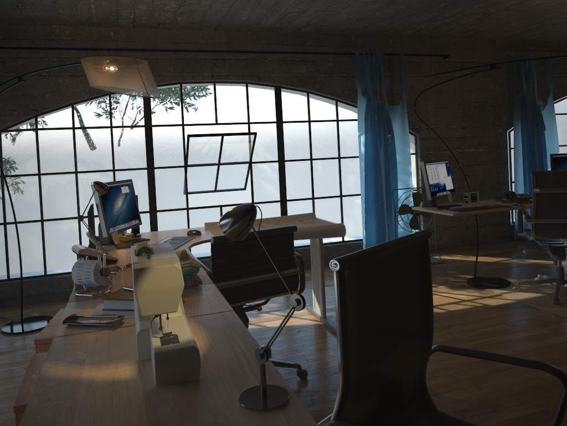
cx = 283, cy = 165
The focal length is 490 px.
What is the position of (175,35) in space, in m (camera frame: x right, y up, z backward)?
(-1.07, 1.28, -4.81)

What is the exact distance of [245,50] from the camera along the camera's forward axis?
5037 millimetres

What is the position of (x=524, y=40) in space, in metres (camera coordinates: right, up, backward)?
(3.04, 1.57, -6.15)

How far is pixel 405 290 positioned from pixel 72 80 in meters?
4.12

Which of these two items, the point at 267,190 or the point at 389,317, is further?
the point at 267,190

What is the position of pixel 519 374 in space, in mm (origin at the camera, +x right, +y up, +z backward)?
(1266, -1119, -2619)

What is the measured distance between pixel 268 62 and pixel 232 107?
1404 centimetres

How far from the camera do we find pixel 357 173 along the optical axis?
51.6 ft

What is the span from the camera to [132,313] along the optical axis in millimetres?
1635

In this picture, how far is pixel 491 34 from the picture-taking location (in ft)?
18.9

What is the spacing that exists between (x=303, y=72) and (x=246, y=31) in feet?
2.41

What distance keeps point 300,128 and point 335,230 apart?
1449 cm

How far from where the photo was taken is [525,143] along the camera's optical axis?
5944mm

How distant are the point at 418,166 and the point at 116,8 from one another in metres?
3.66

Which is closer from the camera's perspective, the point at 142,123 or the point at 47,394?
the point at 47,394

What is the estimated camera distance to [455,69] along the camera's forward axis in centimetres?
584

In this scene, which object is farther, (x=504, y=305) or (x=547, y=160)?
(x=547, y=160)

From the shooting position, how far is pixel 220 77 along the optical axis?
4.96 meters

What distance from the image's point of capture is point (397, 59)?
559cm

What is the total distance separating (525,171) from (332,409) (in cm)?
463

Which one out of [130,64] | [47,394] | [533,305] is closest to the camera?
[47,394]

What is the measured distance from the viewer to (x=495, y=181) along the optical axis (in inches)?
237

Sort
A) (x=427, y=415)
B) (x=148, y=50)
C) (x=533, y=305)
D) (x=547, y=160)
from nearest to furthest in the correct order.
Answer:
(x=427, y=415)
(x=533, y=305)
(x=148, y=50)
(x=547, y=160)
